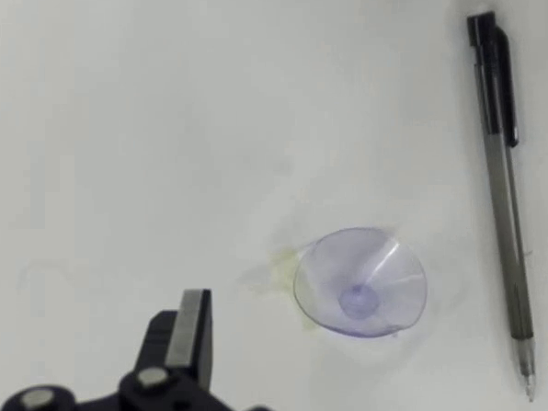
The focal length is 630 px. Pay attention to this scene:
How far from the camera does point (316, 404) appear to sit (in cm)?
25.7

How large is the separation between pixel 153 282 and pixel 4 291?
6.1cm

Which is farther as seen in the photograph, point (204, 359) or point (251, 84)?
point (251, 84)

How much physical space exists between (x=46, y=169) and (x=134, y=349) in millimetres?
80

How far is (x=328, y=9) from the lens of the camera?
8.35 inches

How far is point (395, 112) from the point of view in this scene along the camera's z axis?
0.221 meters

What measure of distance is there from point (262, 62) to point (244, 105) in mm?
16

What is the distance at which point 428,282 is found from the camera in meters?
0.239

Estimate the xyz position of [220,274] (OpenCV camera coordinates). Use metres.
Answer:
(-0.021, 0.027, 0.242)

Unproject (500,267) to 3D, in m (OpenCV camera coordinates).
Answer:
(0.084, 0.023, 0.235)

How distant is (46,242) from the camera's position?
9.49 inches

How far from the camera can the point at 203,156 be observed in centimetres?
22.9

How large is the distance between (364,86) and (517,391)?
0.446 feet

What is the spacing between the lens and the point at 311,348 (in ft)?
0.818

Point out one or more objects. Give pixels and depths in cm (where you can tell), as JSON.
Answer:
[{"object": "slim dark pen", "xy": [505, 219], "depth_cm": 22.8}, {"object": "clear suction cup", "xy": [360, 282]}]

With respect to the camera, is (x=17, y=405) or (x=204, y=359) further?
(x=204, y=359)

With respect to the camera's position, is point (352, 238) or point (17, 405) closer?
point (17, 405)

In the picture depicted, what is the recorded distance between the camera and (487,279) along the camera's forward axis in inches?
9.33
